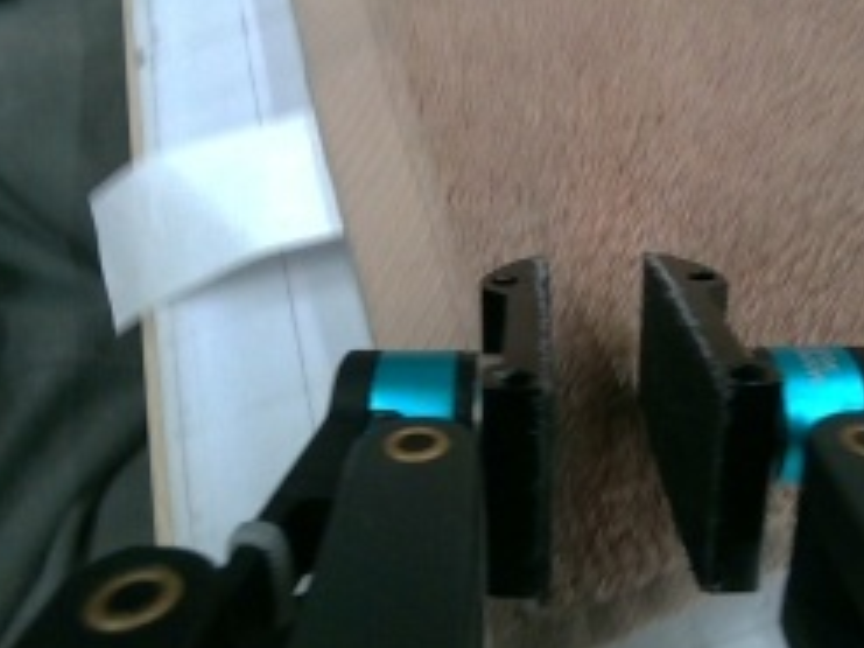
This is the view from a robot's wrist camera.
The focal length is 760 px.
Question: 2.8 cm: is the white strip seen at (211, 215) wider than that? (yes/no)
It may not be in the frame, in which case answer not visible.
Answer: yes

